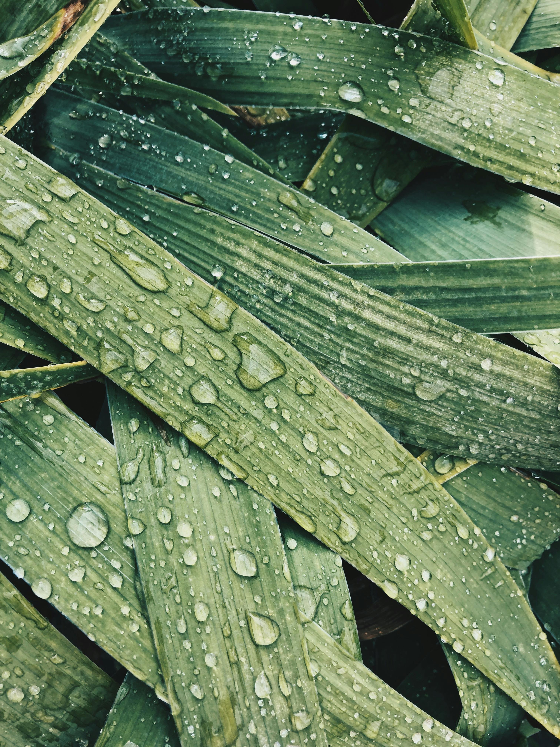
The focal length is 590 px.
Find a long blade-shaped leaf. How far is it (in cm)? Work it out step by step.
Position in the image: (210, 178)
Edges: (45, 107), (395, 259)
Span in the image = √((395 - 45)² + (259 - 107)²) = 382 px
Physical span ≈ 8.0 cm
Depth = focal length · physical span / span in the image = 590 · 8.0 / 382 = 12.4 cm
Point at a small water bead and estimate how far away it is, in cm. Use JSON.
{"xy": [87, 525], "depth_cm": 11.0}
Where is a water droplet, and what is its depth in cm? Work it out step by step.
Position in the image: (256, 362)
Edges: (238, 333), (267, 382)
Span in the image = √((267 - 238)² + (382 - 333)²) = 57 px
Physical span ≈ 1.1 cm
Depth = focal length · physical span / span in the image = 590 · 1.1 / 57 = 11.4 cm
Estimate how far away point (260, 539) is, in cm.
11.1
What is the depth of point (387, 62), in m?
0.124
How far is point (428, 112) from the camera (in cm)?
12.3
